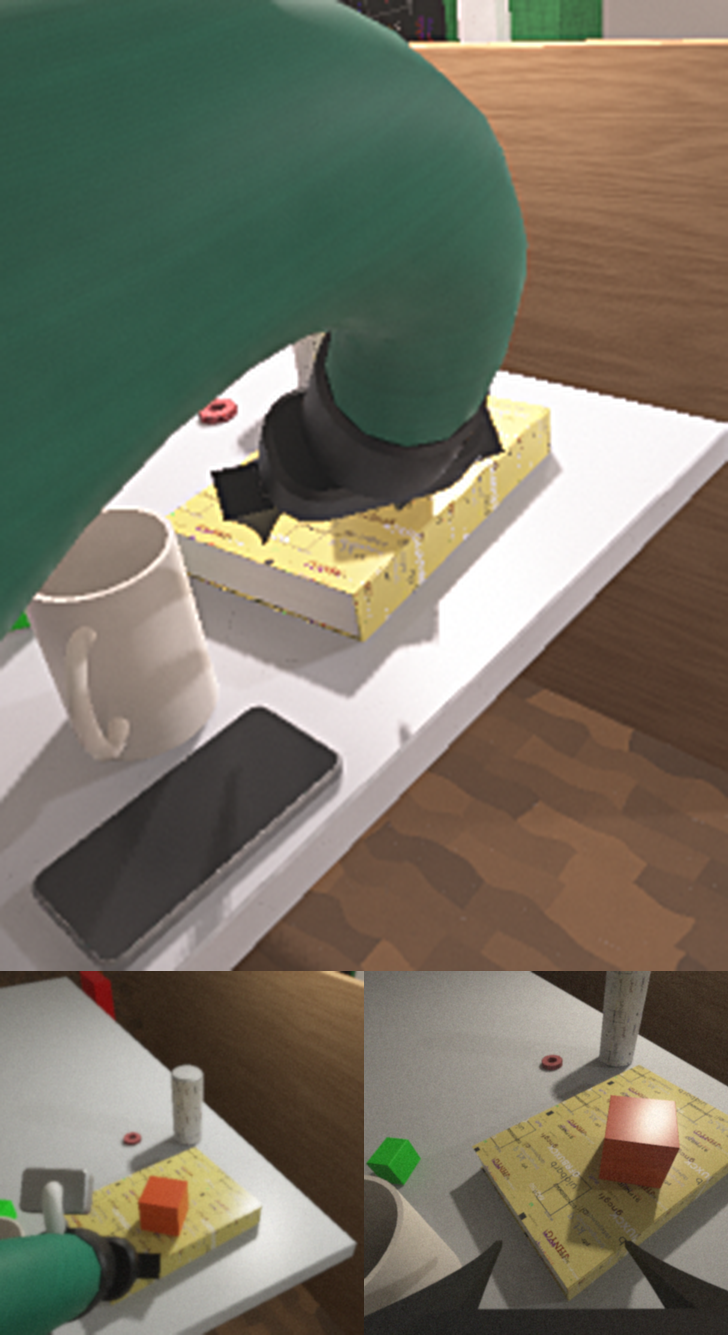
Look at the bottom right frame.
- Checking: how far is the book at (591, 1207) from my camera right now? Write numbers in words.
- Twenty-two centimetres.
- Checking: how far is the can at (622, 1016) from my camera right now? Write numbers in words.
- Thirty-five centimetres.
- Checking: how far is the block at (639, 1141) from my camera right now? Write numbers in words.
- Nineteen centimetres.
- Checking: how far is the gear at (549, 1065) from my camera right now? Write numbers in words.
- Forty-one centimetres.
